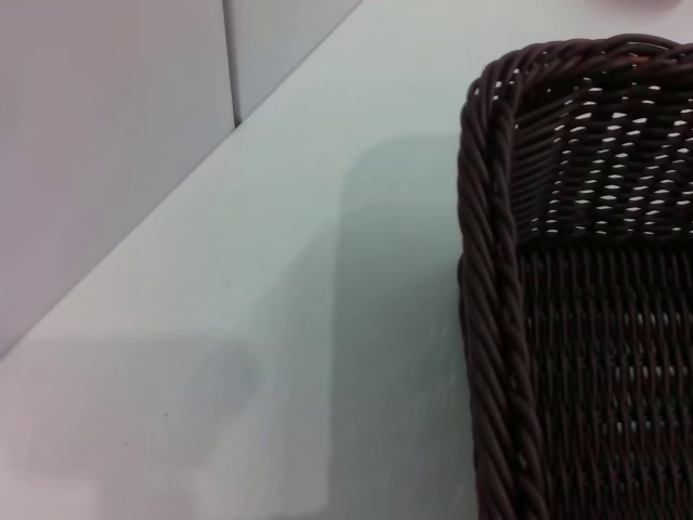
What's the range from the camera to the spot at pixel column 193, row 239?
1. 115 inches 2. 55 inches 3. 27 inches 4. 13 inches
4.
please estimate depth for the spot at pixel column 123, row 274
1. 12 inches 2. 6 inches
1.
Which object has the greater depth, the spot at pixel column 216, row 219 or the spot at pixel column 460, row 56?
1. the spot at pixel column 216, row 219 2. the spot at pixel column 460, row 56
2.
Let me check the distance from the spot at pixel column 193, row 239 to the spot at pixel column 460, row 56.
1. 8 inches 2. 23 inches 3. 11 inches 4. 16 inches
1.
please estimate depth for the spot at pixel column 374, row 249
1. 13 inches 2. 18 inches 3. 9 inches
1.
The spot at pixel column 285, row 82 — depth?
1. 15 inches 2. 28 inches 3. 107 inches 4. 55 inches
1.
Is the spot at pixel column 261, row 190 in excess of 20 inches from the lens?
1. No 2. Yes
1.
